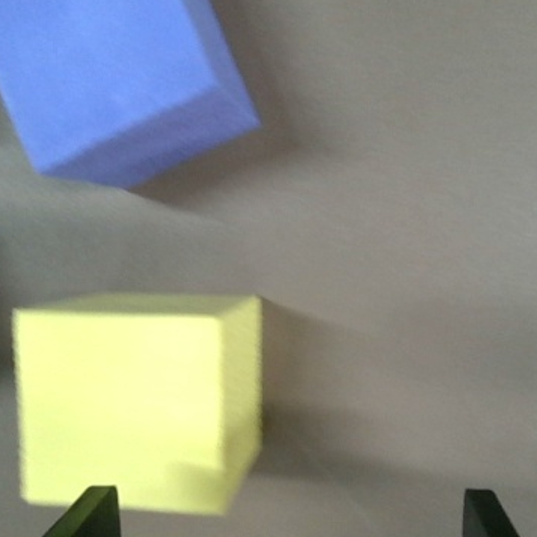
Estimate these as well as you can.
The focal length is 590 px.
1. If the image is covered over from the top downward, is the yellow foam cube at (139, 392) hidden before the light blue block at (97, 29)?
No.
2. If the items were listed from top to bottom as they appear in the image, would the yellow foam cube at (139, 392) come before the light blue block at (97, 29)?
No.
3. Does dragging the light blue block at (97, 29) rightward take it away from the middle of the image?
No.
